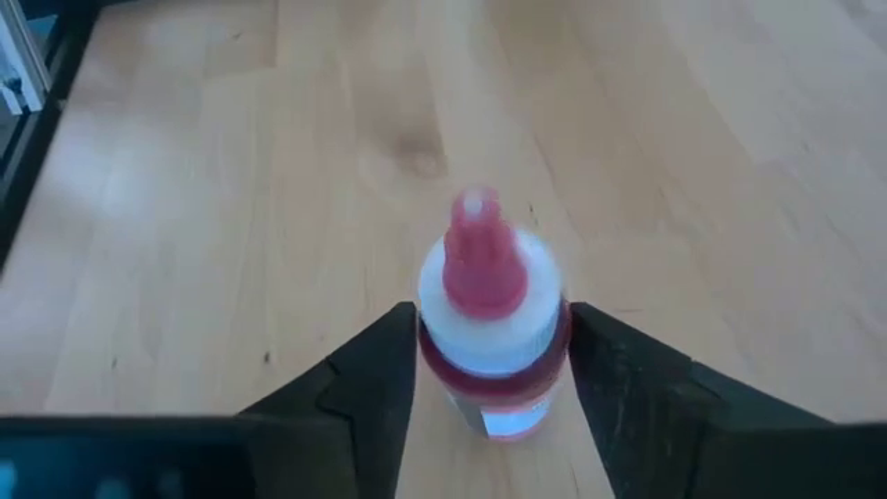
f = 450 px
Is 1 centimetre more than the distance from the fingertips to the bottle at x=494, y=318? no
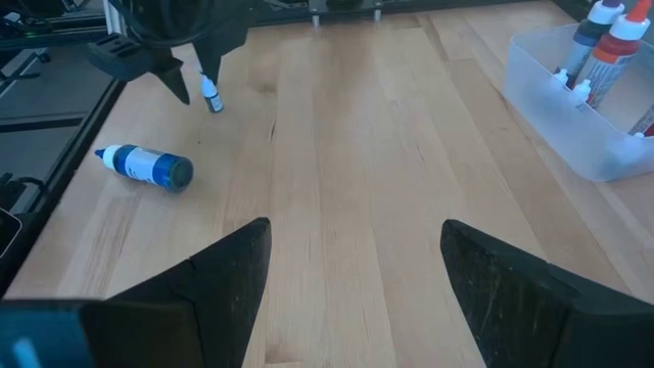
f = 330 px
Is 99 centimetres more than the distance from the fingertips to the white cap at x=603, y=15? yes
